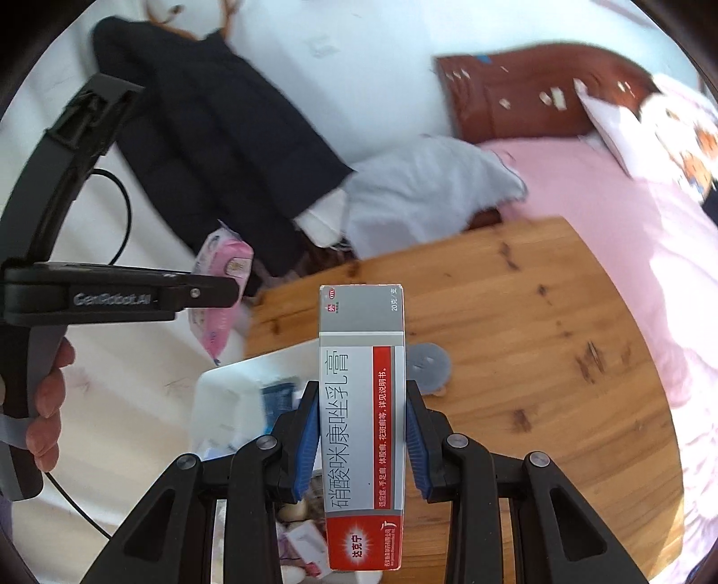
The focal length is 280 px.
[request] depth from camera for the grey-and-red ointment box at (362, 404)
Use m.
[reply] 0.102 m
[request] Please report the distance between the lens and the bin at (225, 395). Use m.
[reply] 0.402 m
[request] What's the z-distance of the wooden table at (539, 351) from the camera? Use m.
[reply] 0.313 m
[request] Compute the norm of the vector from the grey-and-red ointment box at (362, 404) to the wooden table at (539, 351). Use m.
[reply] 0.315 m
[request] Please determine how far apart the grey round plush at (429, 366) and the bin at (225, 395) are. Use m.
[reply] 0.324 m
